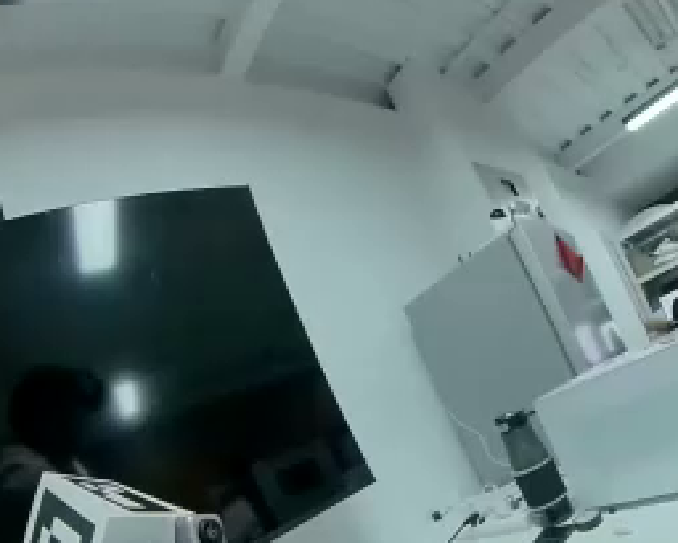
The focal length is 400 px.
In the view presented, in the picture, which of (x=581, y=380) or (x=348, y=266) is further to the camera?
(x=348, y=266)

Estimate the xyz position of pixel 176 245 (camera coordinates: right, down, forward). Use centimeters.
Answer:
(-31.5, -6.0, 84.8)

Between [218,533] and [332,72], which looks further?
[332,72]

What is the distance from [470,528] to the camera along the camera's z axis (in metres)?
0.776

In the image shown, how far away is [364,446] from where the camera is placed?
116.6 centimetres

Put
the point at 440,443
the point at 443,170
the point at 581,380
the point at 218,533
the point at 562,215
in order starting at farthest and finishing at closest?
the point at 562,215 → the point at 443,170 → the point at 440,443 → the point at 581,380 → the point at 218,533

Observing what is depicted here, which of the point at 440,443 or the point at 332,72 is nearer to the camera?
the point at 440,443

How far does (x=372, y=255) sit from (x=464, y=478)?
91.4 cm

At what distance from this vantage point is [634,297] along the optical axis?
107.47 inches

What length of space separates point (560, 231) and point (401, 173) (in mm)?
919

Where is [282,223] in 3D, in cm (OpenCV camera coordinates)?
(-19.7, -16.6, 153.7)

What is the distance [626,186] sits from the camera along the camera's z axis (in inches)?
137.79

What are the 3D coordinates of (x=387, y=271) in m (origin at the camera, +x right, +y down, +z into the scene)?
(0.186, -0.003, 1.618)

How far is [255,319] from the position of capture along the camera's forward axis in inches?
32.55

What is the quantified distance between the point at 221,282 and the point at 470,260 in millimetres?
749

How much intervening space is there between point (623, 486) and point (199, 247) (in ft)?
3.020

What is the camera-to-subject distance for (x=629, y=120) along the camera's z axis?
252.3 centimetres

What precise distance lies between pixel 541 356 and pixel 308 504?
0.776m

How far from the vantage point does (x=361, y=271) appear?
5.133 ft

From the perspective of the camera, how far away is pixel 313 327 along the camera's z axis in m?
1.345

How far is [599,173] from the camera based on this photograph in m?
3.615

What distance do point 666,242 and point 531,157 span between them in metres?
1.460

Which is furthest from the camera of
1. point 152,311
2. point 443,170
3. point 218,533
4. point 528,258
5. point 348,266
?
point 443,170
